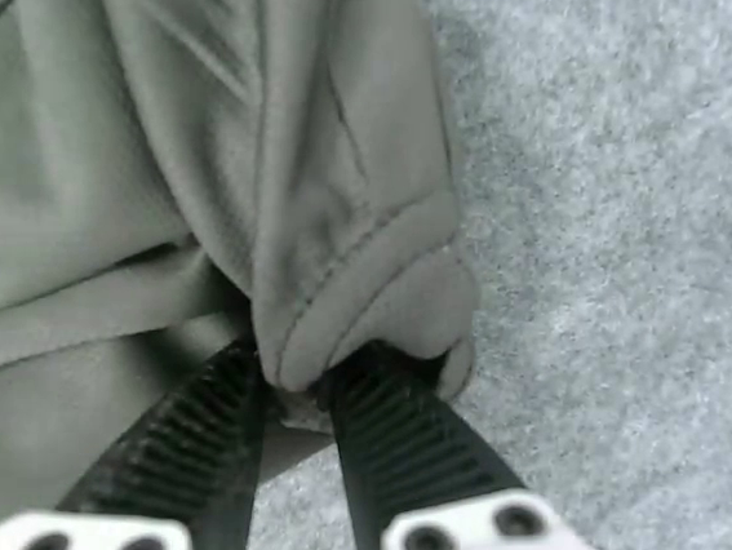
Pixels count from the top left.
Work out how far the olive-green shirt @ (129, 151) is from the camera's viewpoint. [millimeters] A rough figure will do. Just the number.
110

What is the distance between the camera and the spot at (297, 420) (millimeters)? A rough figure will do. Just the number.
127

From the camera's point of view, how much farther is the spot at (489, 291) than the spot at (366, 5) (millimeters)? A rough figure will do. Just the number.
26

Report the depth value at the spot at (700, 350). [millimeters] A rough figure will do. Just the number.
146

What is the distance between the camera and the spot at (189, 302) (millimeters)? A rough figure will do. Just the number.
120

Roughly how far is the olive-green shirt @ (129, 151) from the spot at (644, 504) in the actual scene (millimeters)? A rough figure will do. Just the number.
151

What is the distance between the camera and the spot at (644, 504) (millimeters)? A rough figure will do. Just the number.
157

